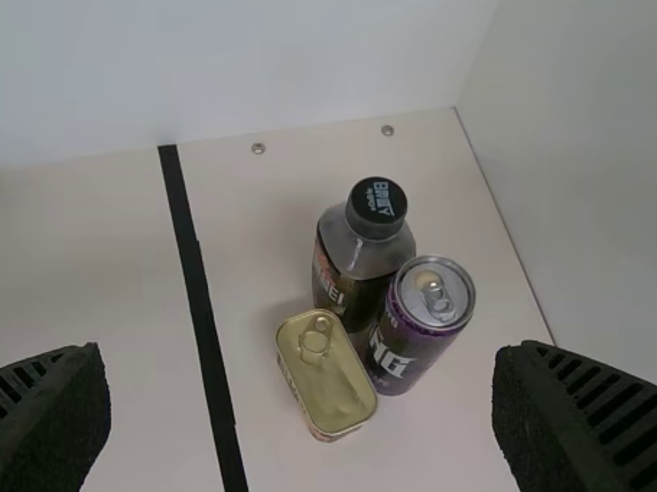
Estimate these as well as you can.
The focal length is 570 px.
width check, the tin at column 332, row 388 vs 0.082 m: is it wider no
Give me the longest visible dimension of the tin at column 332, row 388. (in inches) 4.0 in
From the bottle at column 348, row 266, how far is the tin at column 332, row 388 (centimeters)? 10.2 cm
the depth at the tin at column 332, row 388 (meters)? 0.445 m
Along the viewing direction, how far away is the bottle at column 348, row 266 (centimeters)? 40.3 cm
